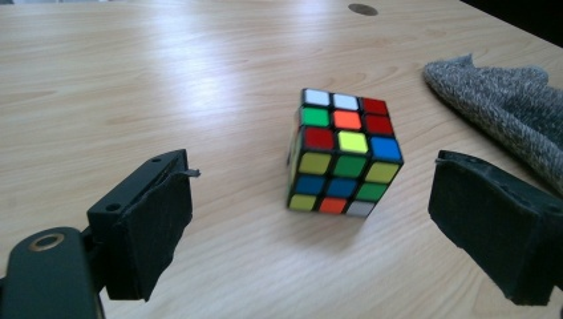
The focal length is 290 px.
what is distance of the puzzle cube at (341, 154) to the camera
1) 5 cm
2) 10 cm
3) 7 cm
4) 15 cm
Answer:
4
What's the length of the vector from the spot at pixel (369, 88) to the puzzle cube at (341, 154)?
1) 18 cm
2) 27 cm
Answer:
1
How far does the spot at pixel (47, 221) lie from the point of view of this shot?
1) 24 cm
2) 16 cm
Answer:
2
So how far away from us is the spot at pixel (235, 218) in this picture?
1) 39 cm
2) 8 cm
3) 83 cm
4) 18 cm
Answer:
4
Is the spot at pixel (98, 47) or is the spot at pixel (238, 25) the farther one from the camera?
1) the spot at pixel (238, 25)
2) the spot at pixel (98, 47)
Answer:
1
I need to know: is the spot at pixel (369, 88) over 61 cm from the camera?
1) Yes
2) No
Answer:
2
